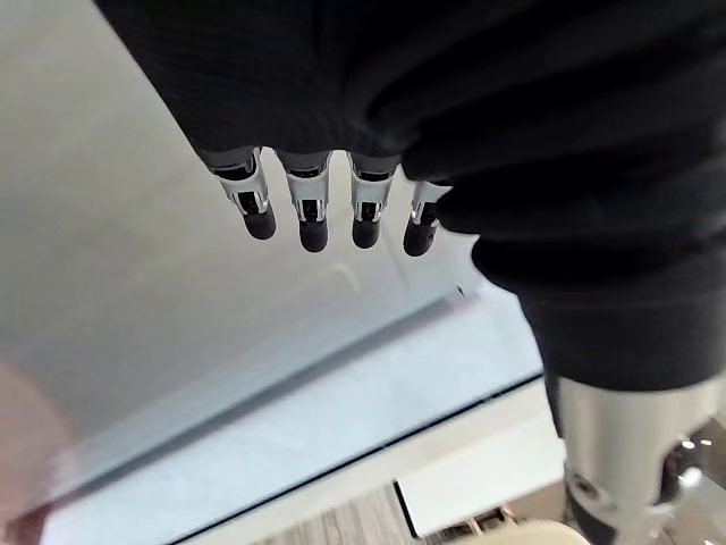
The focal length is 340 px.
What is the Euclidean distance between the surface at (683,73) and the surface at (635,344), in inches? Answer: Roughly 1.8 inches in a straight line.
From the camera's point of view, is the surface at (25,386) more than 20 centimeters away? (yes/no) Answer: yes
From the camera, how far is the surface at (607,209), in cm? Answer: Maybe 4.9 centimeters.
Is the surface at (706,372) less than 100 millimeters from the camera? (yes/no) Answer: yes
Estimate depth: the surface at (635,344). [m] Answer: Estimated at 0.063 meters.
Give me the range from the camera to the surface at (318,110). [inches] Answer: Somewhere near 2.5 inches.
